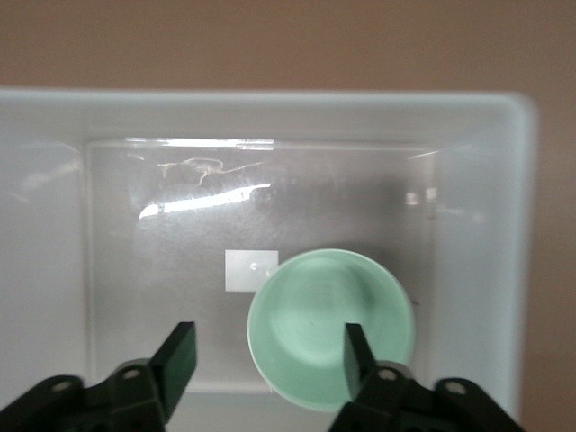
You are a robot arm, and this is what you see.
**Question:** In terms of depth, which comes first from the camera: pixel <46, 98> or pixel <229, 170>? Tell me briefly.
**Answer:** Pixel <46, 98> sits closer.

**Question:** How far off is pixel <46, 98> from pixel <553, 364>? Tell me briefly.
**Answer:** Around 43.1 centimeters.

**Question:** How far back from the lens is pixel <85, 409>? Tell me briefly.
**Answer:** The depth is 10.4 centimeters.

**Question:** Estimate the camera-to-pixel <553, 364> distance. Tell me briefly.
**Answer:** Maybe 30.0 centimeters.

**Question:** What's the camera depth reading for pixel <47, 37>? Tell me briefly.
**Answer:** It's 28.6 centimeters away.

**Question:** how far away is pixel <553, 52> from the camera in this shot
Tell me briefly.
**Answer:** Around 28.3 centimeters.

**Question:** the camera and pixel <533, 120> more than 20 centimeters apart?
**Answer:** yes

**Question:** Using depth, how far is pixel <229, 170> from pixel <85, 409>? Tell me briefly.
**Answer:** ~21.3 centimeters

